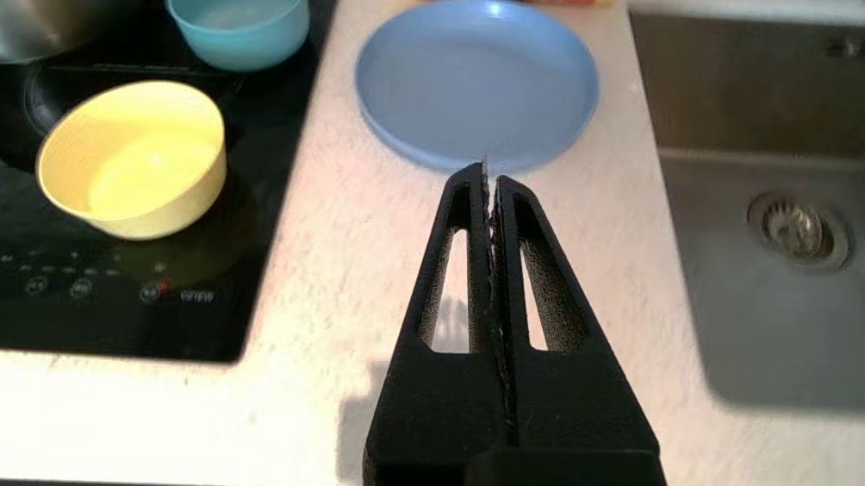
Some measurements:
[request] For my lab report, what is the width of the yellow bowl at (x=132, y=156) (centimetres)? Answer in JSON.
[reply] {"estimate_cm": 12.9}
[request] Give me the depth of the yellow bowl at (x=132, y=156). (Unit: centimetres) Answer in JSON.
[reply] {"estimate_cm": 43.2}
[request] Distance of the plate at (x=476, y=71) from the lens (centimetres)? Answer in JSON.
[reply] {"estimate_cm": 50.0}
